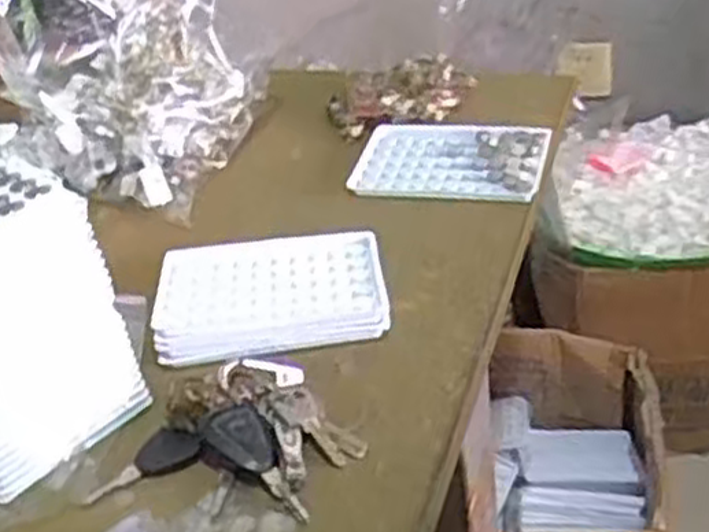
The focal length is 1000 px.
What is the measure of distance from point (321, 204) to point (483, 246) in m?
0.13

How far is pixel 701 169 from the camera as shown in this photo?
1326 millimetres

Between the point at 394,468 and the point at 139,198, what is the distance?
13.36 inches

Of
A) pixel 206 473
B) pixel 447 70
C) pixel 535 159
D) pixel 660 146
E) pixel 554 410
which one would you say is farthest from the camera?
pixel 660 146

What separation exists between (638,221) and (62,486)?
0.95 meters

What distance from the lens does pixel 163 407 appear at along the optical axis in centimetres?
51.8

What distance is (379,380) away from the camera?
532 mm

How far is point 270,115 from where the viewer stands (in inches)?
31.28

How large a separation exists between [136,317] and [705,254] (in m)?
0.92

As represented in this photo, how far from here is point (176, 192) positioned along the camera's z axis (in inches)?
28.43

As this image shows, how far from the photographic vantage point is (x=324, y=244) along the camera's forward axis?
1.997ft

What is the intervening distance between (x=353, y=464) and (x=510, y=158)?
291 millimetres

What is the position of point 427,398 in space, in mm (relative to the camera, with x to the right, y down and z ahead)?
(37, 67, 512)

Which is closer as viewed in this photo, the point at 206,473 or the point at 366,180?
the point at 206,473

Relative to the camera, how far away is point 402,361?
54.3 cm

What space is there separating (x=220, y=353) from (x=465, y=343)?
0.13 metres

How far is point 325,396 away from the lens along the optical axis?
0.52 m

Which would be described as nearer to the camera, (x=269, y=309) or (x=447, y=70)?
(x=269, y=309)

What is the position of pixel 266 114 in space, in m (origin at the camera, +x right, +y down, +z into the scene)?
(-0.070, -0.121, 0.796)

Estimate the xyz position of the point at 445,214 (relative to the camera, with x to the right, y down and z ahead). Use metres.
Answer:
(0.059, -0.034, 0.661)

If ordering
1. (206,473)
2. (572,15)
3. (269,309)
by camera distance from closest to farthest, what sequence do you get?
1. (206,473)
2. (269,309)
3. (572,15)

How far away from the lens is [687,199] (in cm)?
128.4

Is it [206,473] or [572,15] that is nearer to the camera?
[206,473]
